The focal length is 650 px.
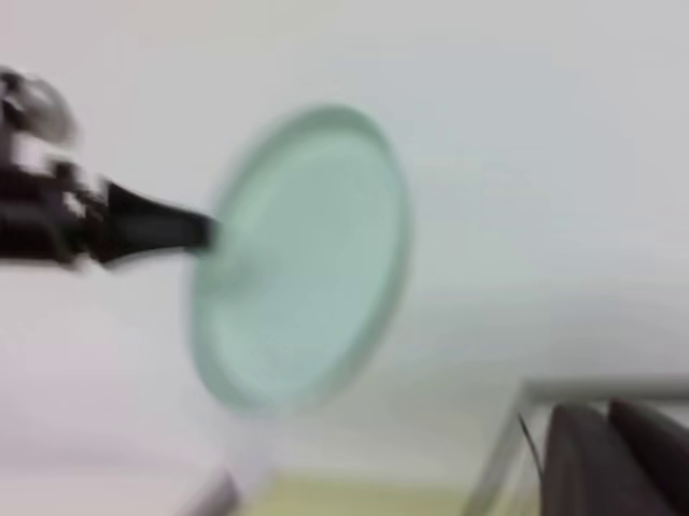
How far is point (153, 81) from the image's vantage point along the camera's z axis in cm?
52.7

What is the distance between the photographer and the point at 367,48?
1.410 feet

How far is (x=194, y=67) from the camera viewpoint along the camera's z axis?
50.8 cm
